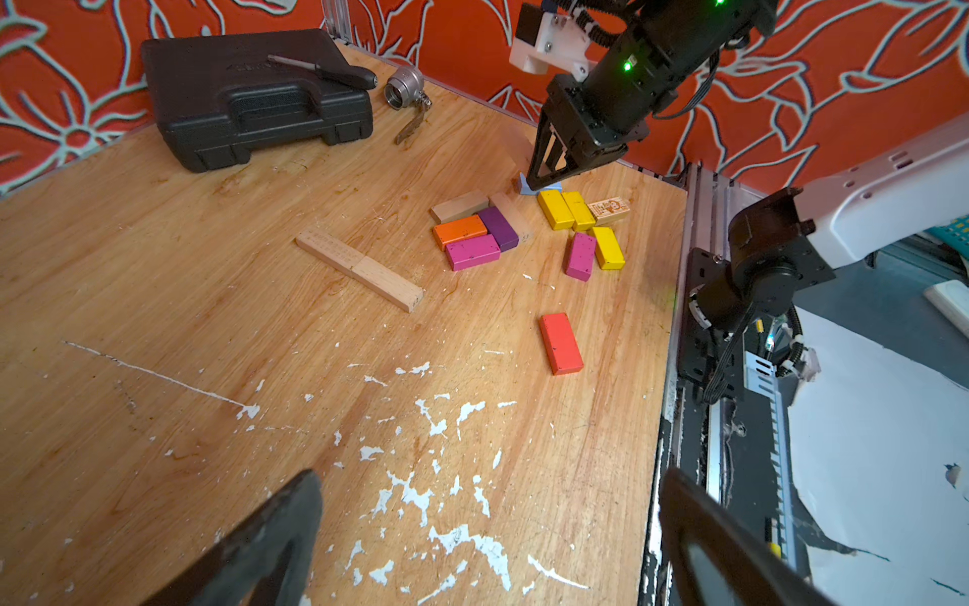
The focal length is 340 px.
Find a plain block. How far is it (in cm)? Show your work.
Position in the image: (476, 251)
Opposite edges: (449, 258), (497, 245)
Span in the image = sqrt((497 - 449)^2 + (258 - 245)^2) = 50 px
Real span: about 6.2 cm
Depth = focal length * real span / span in the image = 340 * 6.2 / 50 = 42.2 cm
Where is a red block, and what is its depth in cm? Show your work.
Position in the image: (556, 329)
Opposite edges: (551, 314), (569, 373)
Span in the image = sqrt((569 - 551)^2 + (373 - 314)^2) = 62 px
Real span: about 6.1 cm
Depth = focal length * real span / span in the image = 340 * 6.1 / 62 = 33.5 cm
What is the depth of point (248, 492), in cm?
26.0
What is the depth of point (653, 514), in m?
0.300
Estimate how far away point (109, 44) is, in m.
0.411
